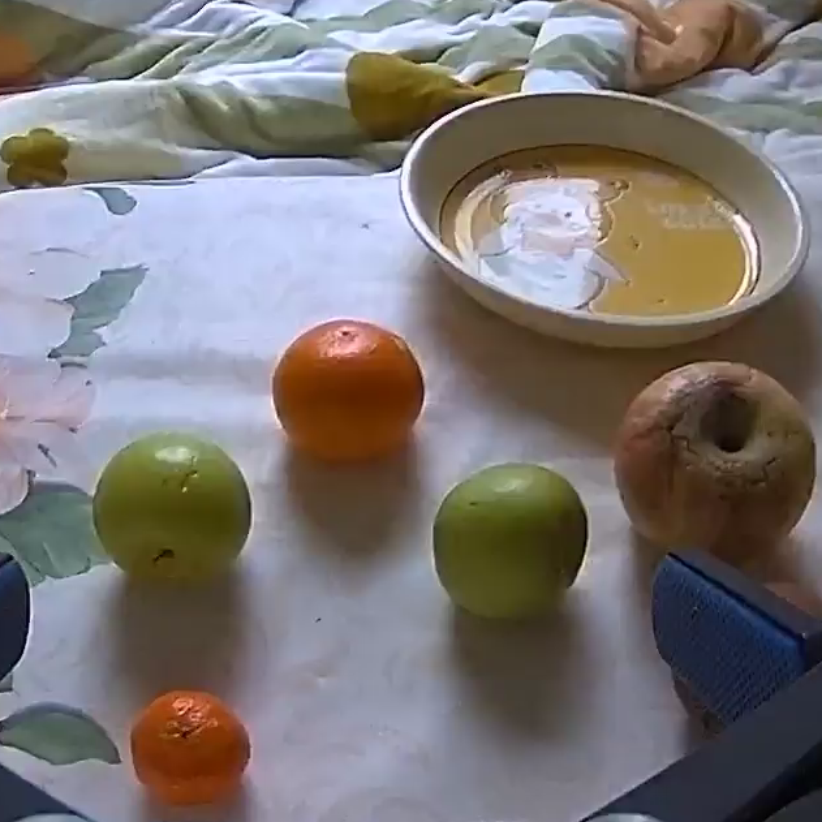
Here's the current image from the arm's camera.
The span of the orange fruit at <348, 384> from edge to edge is 55 mm.
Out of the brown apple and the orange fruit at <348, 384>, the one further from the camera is the orange fruit.
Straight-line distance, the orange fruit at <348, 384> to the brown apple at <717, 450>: 130 mm.
